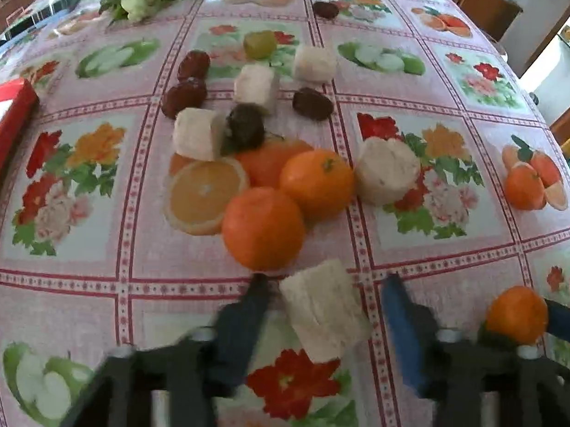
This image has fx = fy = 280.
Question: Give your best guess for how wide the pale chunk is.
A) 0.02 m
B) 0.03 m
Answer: B

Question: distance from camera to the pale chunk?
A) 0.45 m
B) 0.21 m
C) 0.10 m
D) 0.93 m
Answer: C

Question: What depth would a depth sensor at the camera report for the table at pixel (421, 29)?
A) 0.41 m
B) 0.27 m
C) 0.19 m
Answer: B

